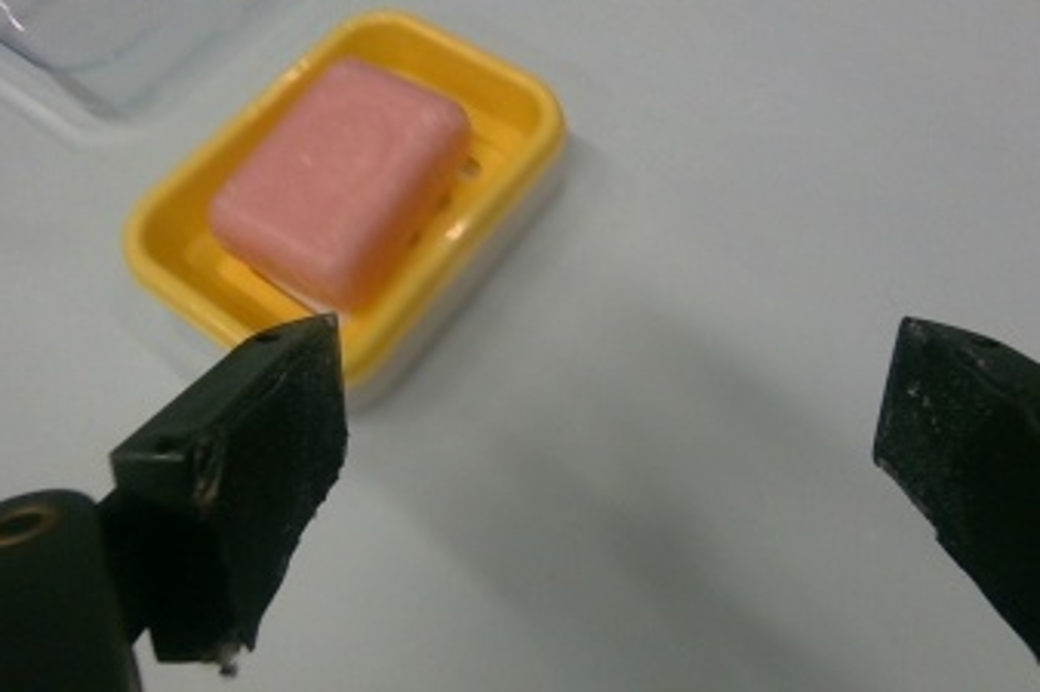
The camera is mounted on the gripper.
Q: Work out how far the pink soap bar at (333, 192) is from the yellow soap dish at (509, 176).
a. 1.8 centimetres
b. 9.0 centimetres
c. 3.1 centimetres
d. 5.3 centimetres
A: d.
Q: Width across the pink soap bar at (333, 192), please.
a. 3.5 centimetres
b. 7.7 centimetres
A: b.
